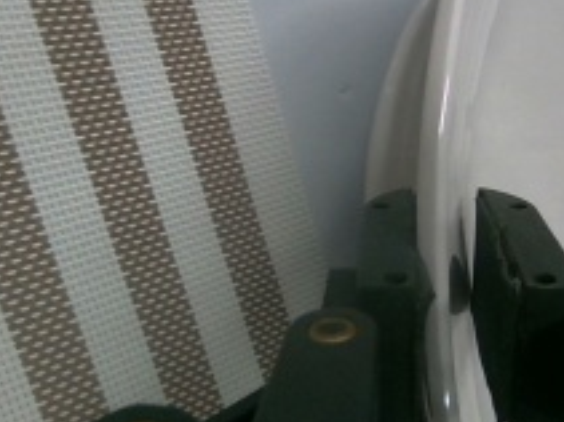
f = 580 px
If I'm looking through this camera, how far away is point (562,327), in centimetres? A rough figure will do. Format: JSON
Answer: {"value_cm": 7}
What distance is point (102,137) from the camera at, in centimetres? A rough figure will do. Format: JSON
Answer: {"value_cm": 13}
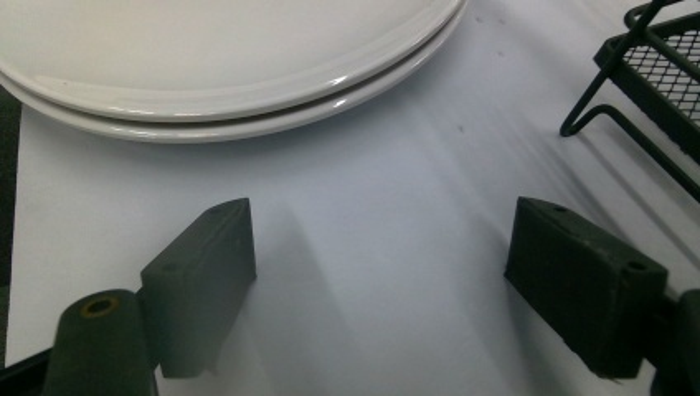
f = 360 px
If I'm looking through this camera, how far away is point (636,231), in centimetres? A rough figure will do. Format: JSON
Answer: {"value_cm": 11}
What distance is point (671,274) from the camera at, in centimetres? A rough figure will do. Format: JSON
Answer: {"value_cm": 10}
